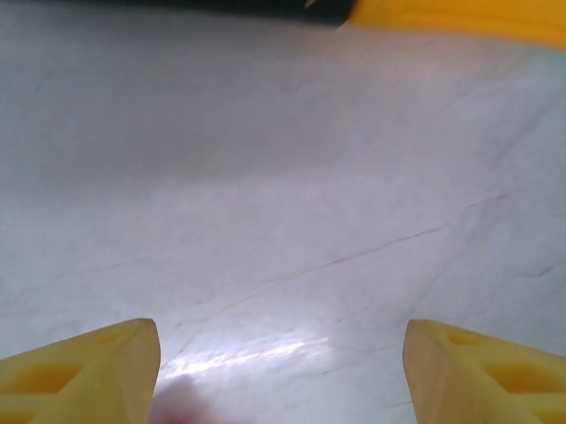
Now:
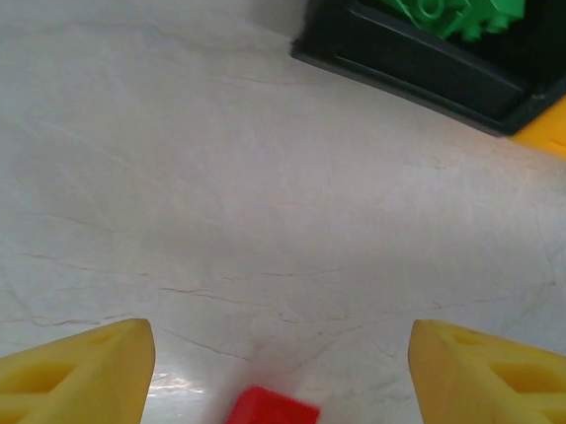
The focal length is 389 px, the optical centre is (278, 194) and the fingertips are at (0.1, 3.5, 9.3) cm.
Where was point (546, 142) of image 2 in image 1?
[397, 16]
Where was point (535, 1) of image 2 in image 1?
out of view
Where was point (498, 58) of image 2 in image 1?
out of view
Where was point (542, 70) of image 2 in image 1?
out of view
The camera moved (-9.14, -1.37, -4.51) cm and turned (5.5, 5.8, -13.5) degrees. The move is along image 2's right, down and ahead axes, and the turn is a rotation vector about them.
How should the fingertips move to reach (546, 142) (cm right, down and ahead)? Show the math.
Same point in image 1: (397, 16)
Lens distortion: small
Corrected for the turn = (397, 16) rotated by (-5.5, -5.8, 13.5) degrees = (383, 89)
Parallax in x = 383 - 546 = -163 px
Pixels from centre = 383 - 278 = 105 px
Depth = (focal length * move right - pixels from centre * move ahead) / parallax = (389 * (-9.14) - 105 * (-4.51)) / (-163) = (-3555.46 - (-473.55)) / (-163) = -3081.91 / (-163) = 18.9 cm
Right of the camera ≈ 13.2 cm
Down from the camera ≈ -2.6 cm
Offset = (right, down, depth) - fingertips = (13.2, -2.6, 18.9) - (0.1, 3.5, 9.3) = (13.1, -6.1, 9.6) cm
Would closing now pinch that exact spot? no
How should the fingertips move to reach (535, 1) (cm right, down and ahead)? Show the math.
Same point in image 1: out of view, so can't triangulate
Depth ≈ 18.4 cm
Right of the camera ≈ 12.3 cm
Down from the camera ≈ -9.3 cm
Offset = (right, down, depth) - fingertips = (12.3, -9.3, 18.4) - (0.1, 3.5, 9.3) = (12.2, -12.8, 9.1) cm
Would closing now pinch that exact spot? no
